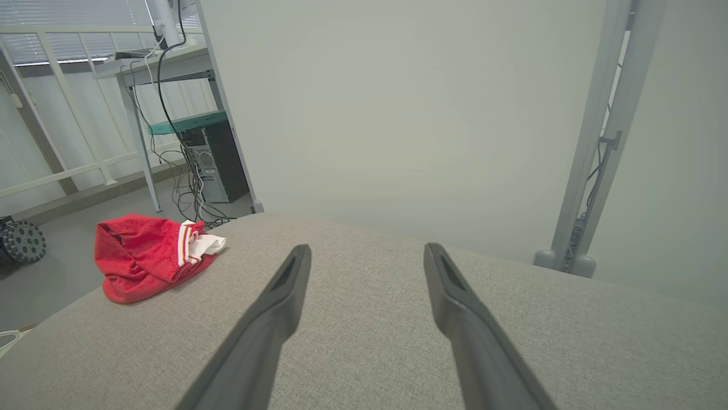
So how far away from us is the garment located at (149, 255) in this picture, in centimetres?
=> 41 cm
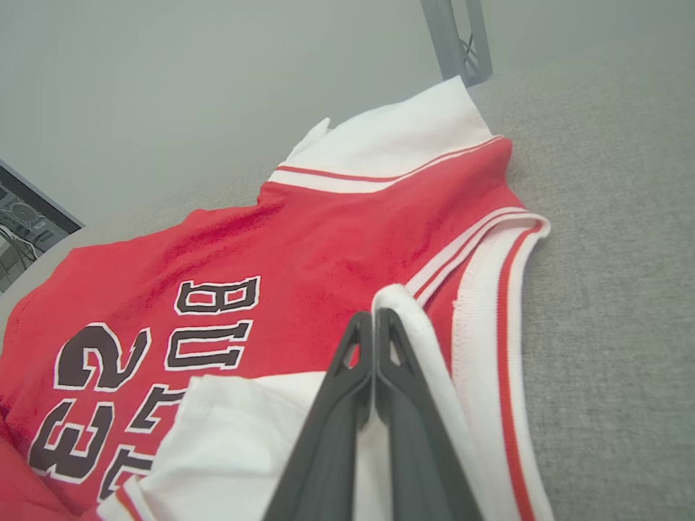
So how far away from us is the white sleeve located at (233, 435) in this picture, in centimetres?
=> 12 cm
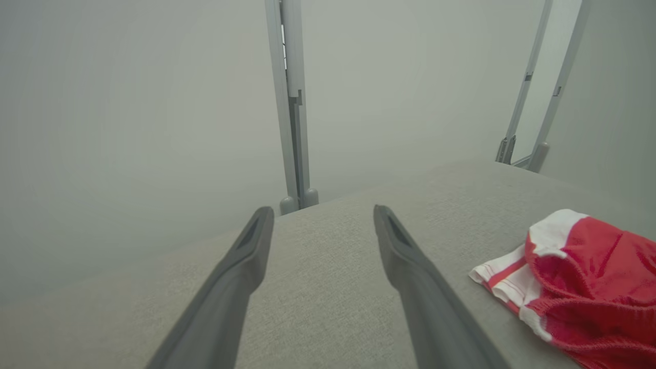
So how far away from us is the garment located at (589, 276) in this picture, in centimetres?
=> 20 cm
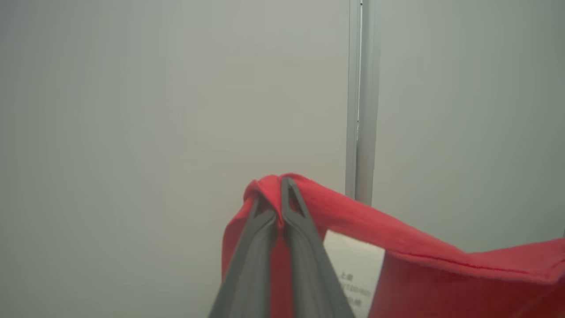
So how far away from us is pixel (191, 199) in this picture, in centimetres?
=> 40 cm
